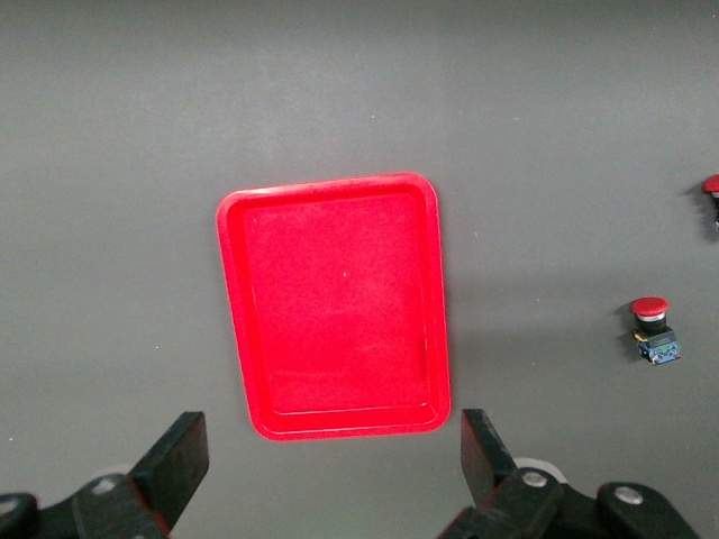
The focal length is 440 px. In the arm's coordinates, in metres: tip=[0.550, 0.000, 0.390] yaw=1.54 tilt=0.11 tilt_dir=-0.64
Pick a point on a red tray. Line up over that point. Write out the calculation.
Red tray: pixel (338, 303)
Where the gripper would land: (374, 268)
Gap right in the picture ≈ -0.048 m
Gap up in the picture ≈ -0.046 m
Picture right, in the arm's axes = (cos(yaw), sin(yaw)) = (cos(1.54), sin(1.54)) = (0.031, 1.000)
Picture up, in the arm's axes = (-sin(yaw), cos(yaw)) = (-1.000, 0.031)
Move = gap right * picture right + gap up * picture up = -0.048 * (0.031, 1.000) + (-0.046) * (-1.000, 0.031) = (0.045, -0.049) m
Target = tip + move = (0.550, 0.000) + (0.045, -0.049) = (0.595, -0.049) m
Distance to move = sqrt(0.045^2 + (-0.049)^2) = 0.067 m
Lined up before the move (within 0.02 m)? 0.067 >= 0.02, so no
